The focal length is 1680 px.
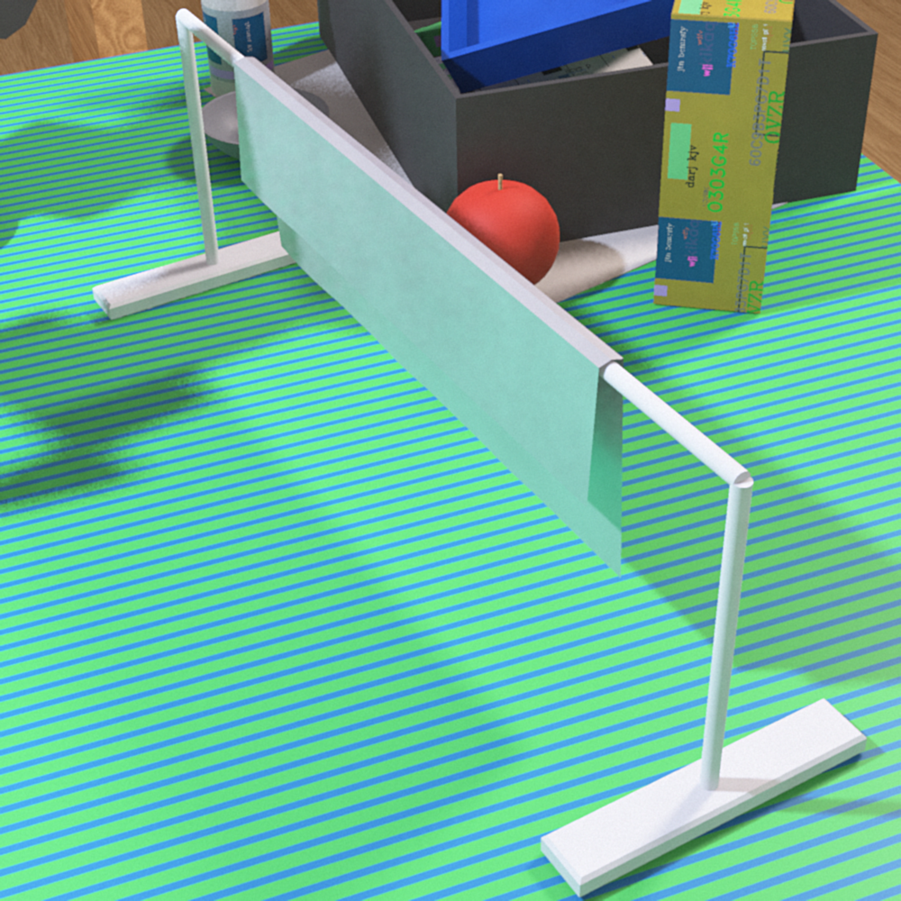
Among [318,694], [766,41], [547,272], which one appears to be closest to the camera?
[318,694]

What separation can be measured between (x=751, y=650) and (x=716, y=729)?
0.119 metres

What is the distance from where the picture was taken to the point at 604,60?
127.4 cm

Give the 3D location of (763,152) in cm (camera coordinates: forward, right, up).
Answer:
(101.5, 18.9, 18.0)

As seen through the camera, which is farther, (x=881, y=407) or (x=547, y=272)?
(x=547, y=272)

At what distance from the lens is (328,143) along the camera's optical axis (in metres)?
0.877

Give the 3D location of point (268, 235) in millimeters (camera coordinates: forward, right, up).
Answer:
(1154, -124, 147)

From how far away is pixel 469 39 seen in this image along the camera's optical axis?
123.3 cm

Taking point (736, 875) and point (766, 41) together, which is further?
point (766, 41)

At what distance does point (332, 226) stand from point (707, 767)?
1.157ft

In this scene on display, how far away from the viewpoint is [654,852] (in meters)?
0.732

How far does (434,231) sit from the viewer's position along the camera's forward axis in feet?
2.626

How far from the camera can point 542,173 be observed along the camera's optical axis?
112.4 cm

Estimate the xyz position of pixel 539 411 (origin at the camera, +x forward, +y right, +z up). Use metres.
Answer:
(0.762, 0.040, 0.018)

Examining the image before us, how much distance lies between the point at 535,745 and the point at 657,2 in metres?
0.568

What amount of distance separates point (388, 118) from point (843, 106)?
333 mm

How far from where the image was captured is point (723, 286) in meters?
1.076

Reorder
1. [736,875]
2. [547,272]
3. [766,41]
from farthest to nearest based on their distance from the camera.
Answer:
[547,272], [766,41], [736,875]

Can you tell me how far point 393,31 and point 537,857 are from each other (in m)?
0.664

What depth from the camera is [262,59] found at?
133.8 centimetres

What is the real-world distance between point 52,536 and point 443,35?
1.600 feet

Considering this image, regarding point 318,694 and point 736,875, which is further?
point 318,694

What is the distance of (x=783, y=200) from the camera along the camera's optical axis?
1.197 metres
